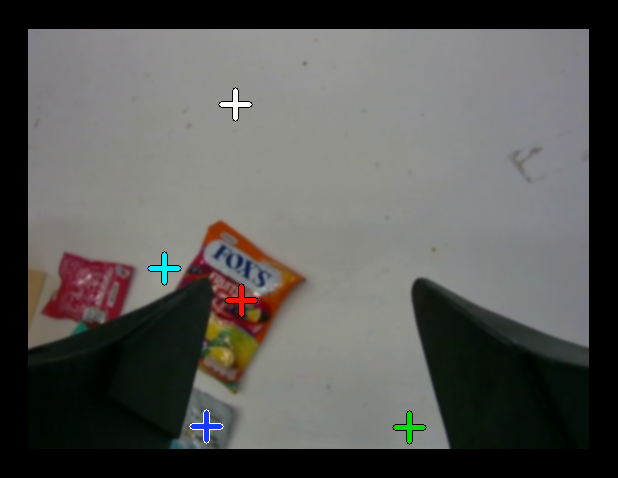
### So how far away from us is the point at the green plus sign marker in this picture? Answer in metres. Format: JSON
{"value_m": 0.36}

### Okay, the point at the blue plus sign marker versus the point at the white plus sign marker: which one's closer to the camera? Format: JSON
{"value": "point at the blue plus sign marker"}

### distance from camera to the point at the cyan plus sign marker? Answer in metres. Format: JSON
{"value_m": 0.45}

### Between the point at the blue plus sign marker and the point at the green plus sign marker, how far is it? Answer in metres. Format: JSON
{"value_m": 0.22}

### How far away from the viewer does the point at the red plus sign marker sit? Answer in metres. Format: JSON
{"value_m": 0.39}

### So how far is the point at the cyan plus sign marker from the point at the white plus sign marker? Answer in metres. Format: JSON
{"value_m": 0.25}

